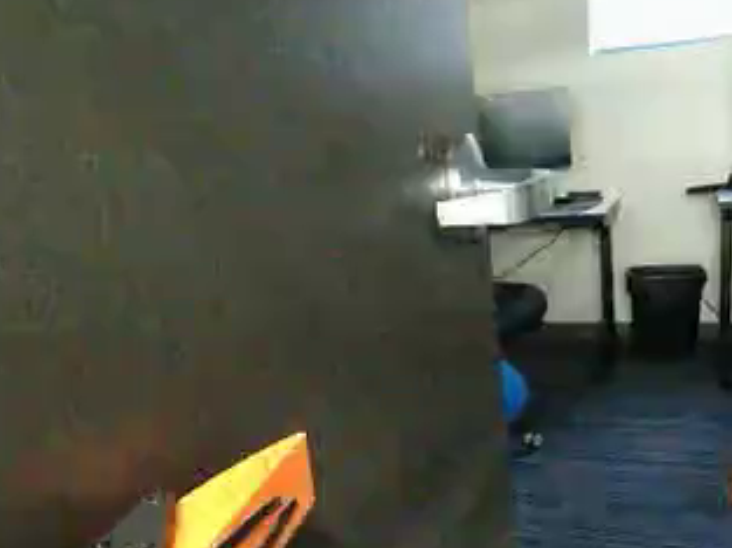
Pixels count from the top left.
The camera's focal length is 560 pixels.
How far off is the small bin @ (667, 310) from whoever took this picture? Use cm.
232.2
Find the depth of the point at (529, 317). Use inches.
70.8
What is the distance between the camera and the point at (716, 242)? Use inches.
93.4
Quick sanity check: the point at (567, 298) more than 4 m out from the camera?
No.
